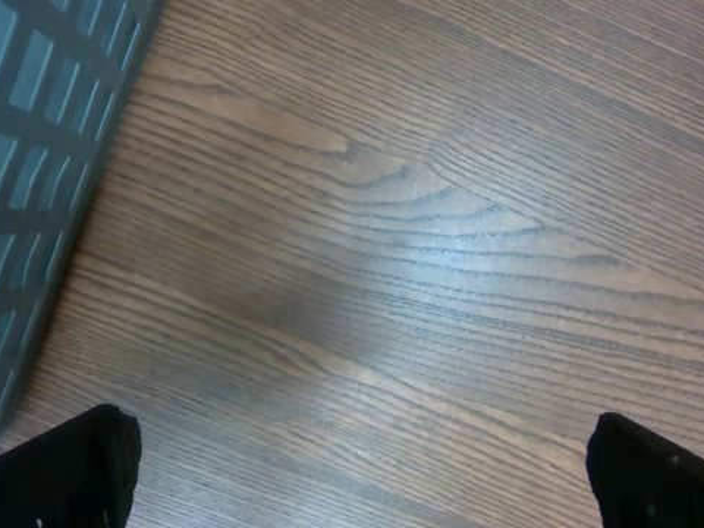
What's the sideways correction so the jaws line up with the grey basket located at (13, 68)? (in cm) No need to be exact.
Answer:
11 to the left
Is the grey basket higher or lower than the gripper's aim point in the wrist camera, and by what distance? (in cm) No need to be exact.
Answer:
6 up
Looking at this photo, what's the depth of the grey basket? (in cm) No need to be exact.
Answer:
15
